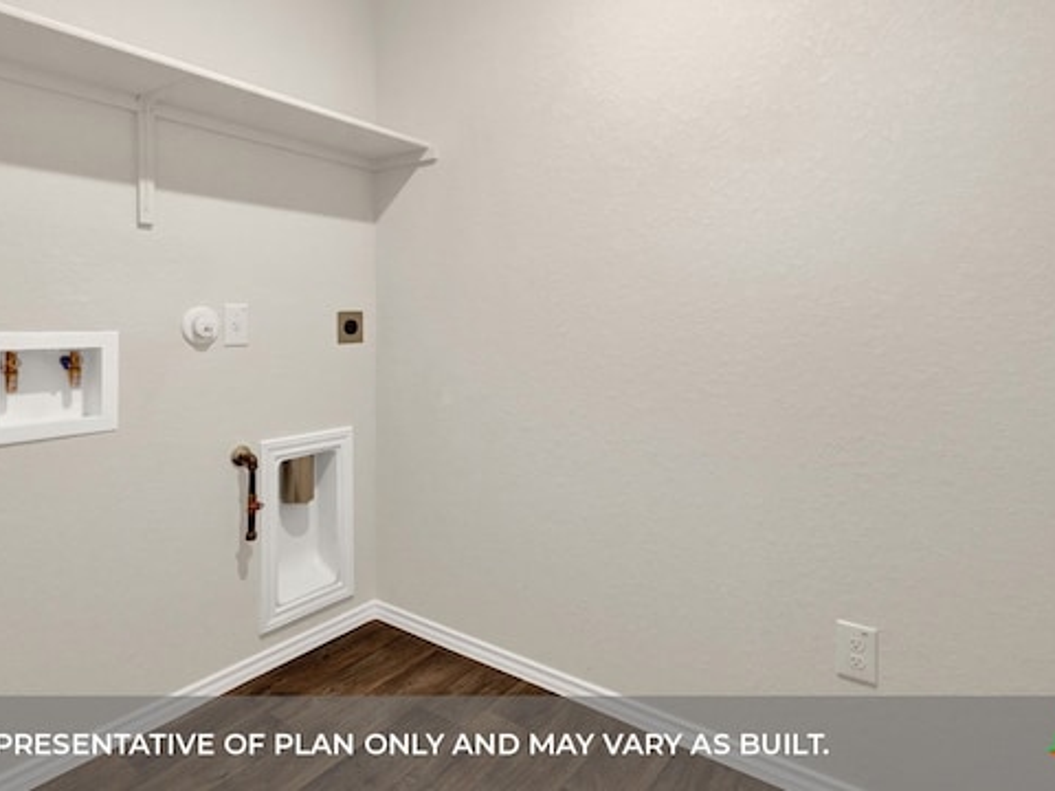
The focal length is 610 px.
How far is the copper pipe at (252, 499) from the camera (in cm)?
186.4
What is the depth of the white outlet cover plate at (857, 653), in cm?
139.8
